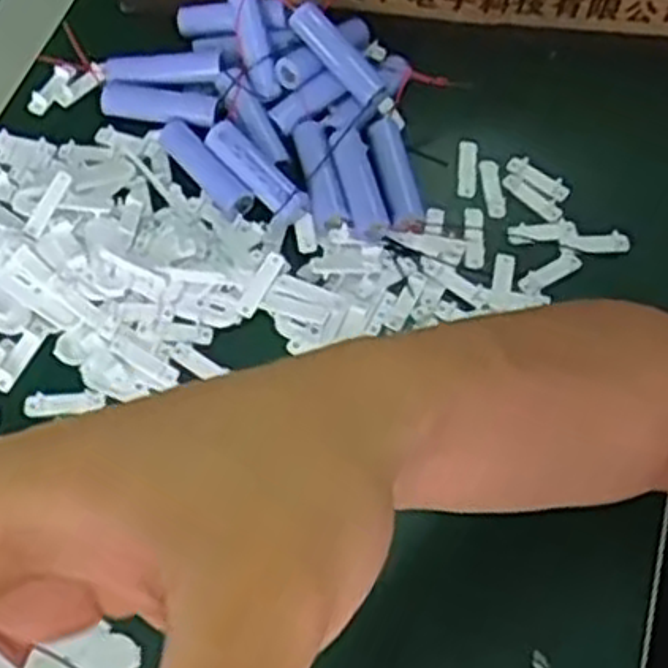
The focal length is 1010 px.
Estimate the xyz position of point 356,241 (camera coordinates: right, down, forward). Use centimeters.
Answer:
(1.2, -4.8, 51.7)

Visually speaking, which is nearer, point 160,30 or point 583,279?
point 583,279

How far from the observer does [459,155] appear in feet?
1.81

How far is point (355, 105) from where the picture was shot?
546 mm

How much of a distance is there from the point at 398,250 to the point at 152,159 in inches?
5.60

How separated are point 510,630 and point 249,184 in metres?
0.33

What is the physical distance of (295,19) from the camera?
1.794ft

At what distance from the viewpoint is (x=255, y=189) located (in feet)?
1.71

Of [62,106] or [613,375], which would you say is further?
[62,106]

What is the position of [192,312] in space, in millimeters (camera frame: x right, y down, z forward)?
(-70, -11, 504)

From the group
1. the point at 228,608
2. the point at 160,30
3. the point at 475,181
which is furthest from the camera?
the point at 160,30

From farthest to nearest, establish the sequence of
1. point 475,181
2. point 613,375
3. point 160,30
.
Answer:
point 160,30 → point 475,181 → point 613,375

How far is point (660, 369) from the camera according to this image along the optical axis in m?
0.38

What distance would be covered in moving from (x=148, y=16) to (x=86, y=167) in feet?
0.37

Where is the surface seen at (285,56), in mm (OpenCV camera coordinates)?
(-27, -152, 549)

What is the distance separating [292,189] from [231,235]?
1.57 inches

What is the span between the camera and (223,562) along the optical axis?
18.0cm

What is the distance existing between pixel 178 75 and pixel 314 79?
0.07 meters

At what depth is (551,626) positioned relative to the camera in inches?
24.86

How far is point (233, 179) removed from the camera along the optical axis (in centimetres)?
52.5

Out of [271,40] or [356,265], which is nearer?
[356,265]

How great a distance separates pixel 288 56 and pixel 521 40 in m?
0.14

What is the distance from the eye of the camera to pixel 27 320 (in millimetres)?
494
